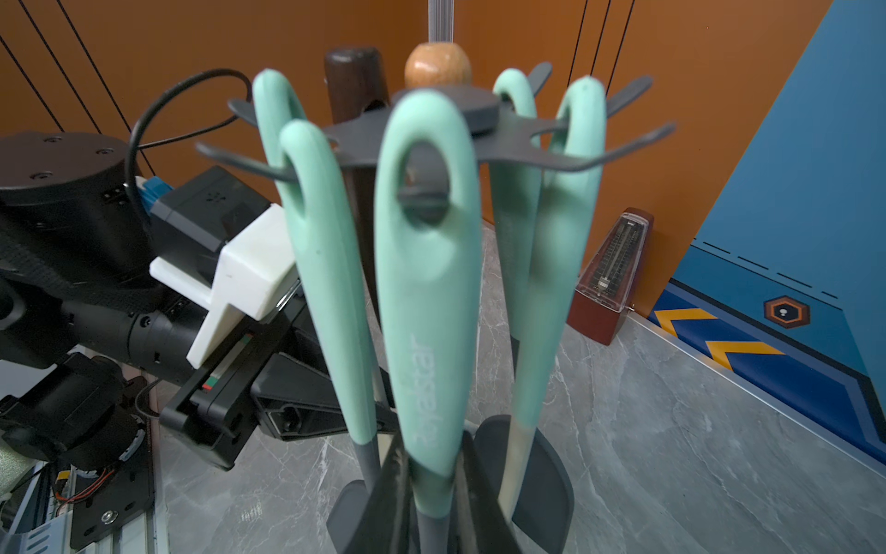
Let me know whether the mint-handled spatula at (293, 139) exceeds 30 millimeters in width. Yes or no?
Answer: no
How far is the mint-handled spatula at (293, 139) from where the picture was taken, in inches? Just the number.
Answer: 2.3
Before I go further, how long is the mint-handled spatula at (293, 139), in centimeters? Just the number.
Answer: 10.8
